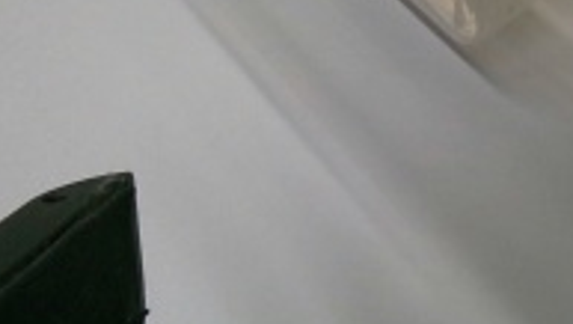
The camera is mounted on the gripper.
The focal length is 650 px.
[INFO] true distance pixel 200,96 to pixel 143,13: 4.5 cm
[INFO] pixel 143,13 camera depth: 24.6 cm
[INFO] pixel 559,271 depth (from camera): 17.6 cm
